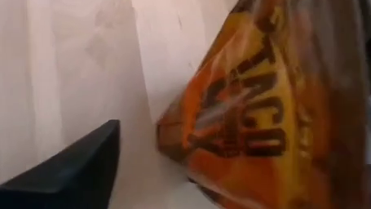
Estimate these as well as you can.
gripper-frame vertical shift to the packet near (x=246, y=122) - Up 0.02 metres
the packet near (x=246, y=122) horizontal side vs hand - Right
